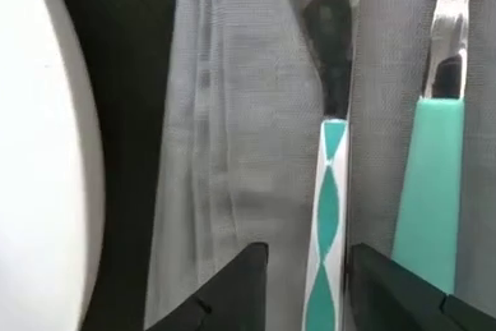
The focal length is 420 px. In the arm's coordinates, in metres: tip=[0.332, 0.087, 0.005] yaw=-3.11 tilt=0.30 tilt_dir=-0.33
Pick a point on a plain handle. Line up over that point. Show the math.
Plain handle: pixel (436, 170)
Spot straight below the gripper: (317, 265)
Offset right in the image ≈ 0.028 m
Offset up in the image ≈ 0.026 m
Image right, in the arm's axes = (cos(yaw), sin(yaw)) = (cos(-3.11), sin(-3.11)) = (-1.000, -0.032)
Image up, in the arm's axes = (-sin(yaw), cos(yaw)) = (0.032, -1.000)
Move = offset right · image right + offset up · image up = 0.028 · (-1.000, -0.032) + 0.026 · (0.032, -1.000) = (-0.027, -0.027) m
Goal = tip + move = (0.332, 0.087) + (-0.027, -0.027) = (0.305, 0.060) m
Length of the move = √((-0.027)² + (-0.027)²) = 0.038 m
Already lined up (within 0.02 m)? 0.038 ≥ 0.02, so no
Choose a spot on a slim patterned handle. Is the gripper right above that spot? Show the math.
Slim patterned handle: pixel (320, 223)
Spot straight below the gripper: (317, 265)
Offset right in the image ≈ 0.001 m
Offset up in the image ≈ 0.011 m
Image right, in the arm's axes = (cos(yaw), sin(yaw)) = (cos(-3.11), sin(-3.11)) = (-1.000, -0.032)
Image up, in the arm's axes = (-sin(yaw), cos(yaw)) = (0.032, -1.000)
Move = offset right · image right + offset up · image up = 0.001 · (-1.000, -0.032) + 0.011 · (0.032, -1.000) = (-0.001, -0.011) m
Goal = tip + move = (0.332, 0.087) + (-0.001, -0.011) = (0.331, 0.076) m
Length of the move = √((-0.001)² + (-0.011)²) = 0.011 m
Lined up (within 0.02 m)? 0.011 < 0.02, so yes
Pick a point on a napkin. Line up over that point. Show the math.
Napkin: pixel (216, 159)
Spot straight below the gripper: (317, 265)
Offset right in the image ≈ -0.030 m
Offset up in the image ≈ 0.026 m
Image right, in the arm's axes = (cos(yaw), sin(yaw)) = (cos(-3.11), sin(-3.11)) = (-1.000, -0.032)
Image up, in the arm's axes = (-sin(yaw), cos(yaw)) = (0.032, -1.000)
Move = offset right · image right + offset up · image up = -0.030 · (-1.000, -0.032) + 0.026 · (0.032, -1.000) = (0.031, -0.025) m
Goal = tip + move = (0.332, 0.087) + (0.031, -0.025) = (0.363, 0.062) m
Length of the move = √(0.031² + (-0.025)²) = 0.040 m
Already lined up (within 0.02 m)? 0.040 ≥ 0.02, so no
